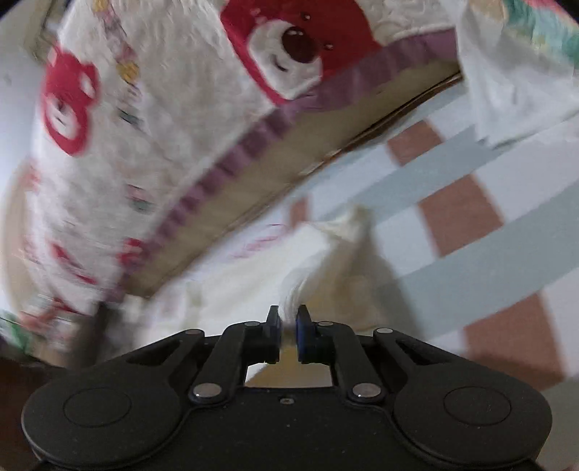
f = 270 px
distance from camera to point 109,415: 41 millimeters
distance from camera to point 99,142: 380 millimeters
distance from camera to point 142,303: 722 millimeters
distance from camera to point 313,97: 294 millimeters
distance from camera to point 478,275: 155 millimeters
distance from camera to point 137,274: 685 millimeters
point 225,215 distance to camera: 520 millimeters
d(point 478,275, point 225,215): 453 millimeters
